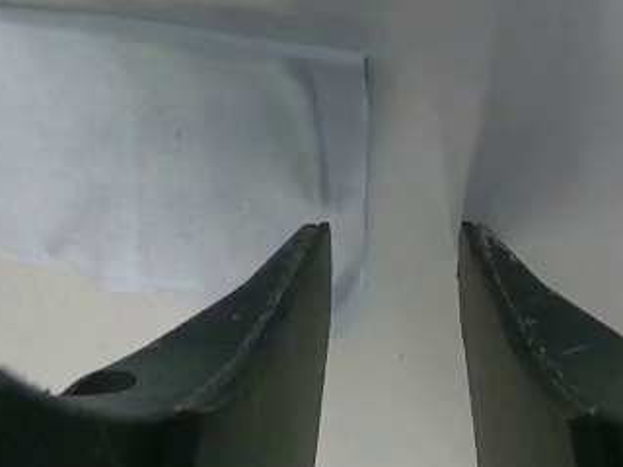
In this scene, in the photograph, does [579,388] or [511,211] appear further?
[511,211]

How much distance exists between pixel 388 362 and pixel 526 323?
0.274ft

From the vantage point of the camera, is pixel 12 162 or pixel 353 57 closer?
pixel 353 57

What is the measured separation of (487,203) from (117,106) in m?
0.084

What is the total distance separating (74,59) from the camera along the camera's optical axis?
0.560 ft

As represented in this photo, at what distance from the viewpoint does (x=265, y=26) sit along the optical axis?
0.148 metres

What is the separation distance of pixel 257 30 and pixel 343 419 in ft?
0.311

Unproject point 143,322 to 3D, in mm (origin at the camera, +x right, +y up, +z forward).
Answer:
(-42, -21, 202)

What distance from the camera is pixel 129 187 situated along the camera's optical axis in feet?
0.595

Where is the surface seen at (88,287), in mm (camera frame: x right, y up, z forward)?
(-57, -13, 204)

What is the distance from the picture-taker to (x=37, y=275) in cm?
21.1

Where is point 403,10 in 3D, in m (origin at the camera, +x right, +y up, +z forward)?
(0.017, 0.041, 0.135)

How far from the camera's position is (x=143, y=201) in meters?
0.182

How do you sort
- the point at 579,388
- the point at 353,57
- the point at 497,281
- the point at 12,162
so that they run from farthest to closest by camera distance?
1. the point at 12,162
2. the point at 353,57
3. the point at 497,281
4. the point at 579,388

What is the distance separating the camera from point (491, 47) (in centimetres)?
13.1

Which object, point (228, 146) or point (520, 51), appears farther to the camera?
point (228, 146)

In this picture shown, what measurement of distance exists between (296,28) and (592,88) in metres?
0.057

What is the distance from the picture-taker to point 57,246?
0.201 metres

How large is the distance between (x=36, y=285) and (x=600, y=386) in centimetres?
17.2

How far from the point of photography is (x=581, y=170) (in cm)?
13.5

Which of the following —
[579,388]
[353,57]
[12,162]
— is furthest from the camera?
[12,162]

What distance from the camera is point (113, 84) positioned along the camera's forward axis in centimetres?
16.9

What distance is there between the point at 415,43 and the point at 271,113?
3.5 centimetres
